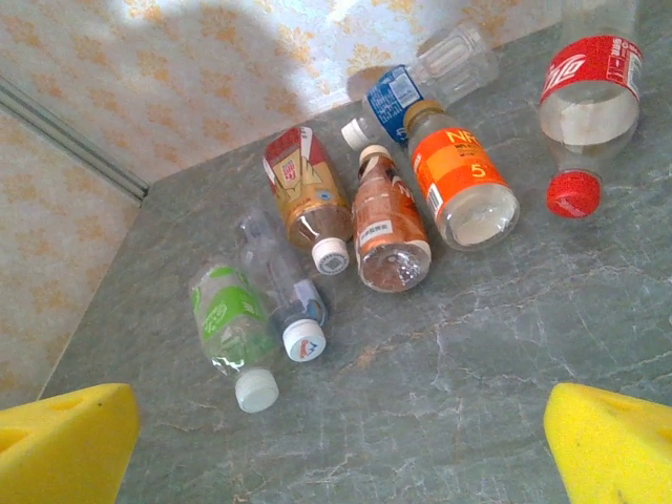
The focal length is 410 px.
If the image were rotated 180 degrees in its own plane, which side of the red cap near [572, 196] would the orange-label bottle near [452, 163] be on, right or left? -> right
Which way should I push the red cap near [572, 196] to get it farther from the white cap near [305, 338]: left or right, from the camera's view? -> right
To measure how far the orange NFC bottle near [473, 202] is from the gripper, holding the tape's zero end at the gripper, which way would the tape run as seen from the camera, left or right? -> right
Imagine a barrier running down the right edge of the frame. Which would be nearer to it sideways, the white cap near [305, 338] or the orange NFC bottle near [473, 202]? -> the orange NFC bottle
